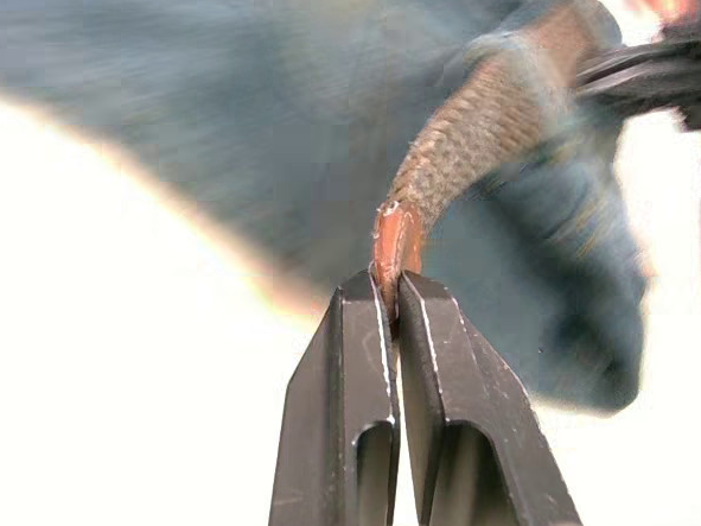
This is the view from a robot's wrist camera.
Point 424,341 sits 0.071 metres from the camera.
Along the camera's viewing axis, point 667,56 is 0.234 metres out.
From point 414,306 to point 424,341 it is 0.008 metres.
Point 428,513 appears at a camera distance of 0.067 metres.
From the viewpoint of this photo, point 439,371 is 0.066 metres away.
As far as I can tell, point 300,378 is 0.067 metres from the camera.
From the lens, point 414,306 is about 0.077 metres away.
The picture puts point 562,502 at a depth of 0.053 metres.
